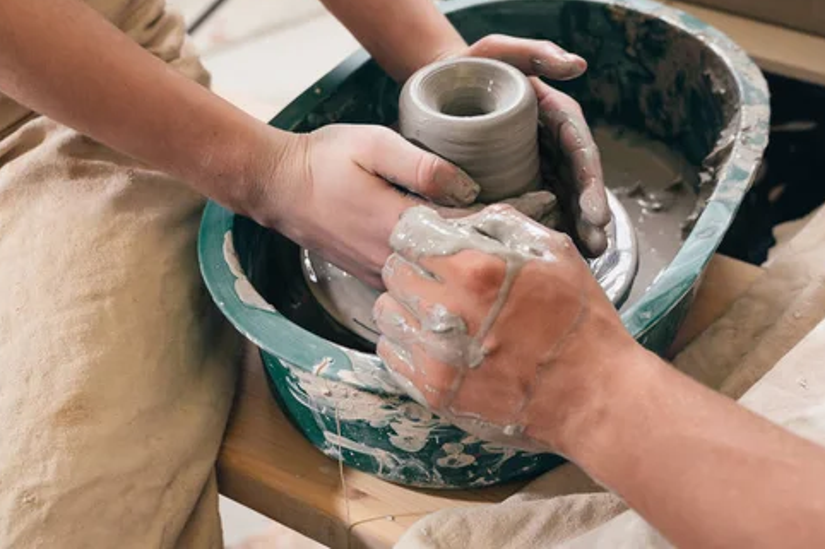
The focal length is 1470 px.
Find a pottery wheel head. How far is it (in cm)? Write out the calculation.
Pixel: (363, 298)
Edge pixels: (315, 298), (634, 253)
Span in pixels = √((634 - 315)² + (298 - 253)²) = 322 px
Physical span ≈ 24.4 cm
Depth = focal length · physical span / span in pixels = 1470 · 24.4 / 322 = 111.4 cm
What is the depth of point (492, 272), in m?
0.882
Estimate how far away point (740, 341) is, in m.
1.120
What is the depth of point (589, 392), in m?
0.876
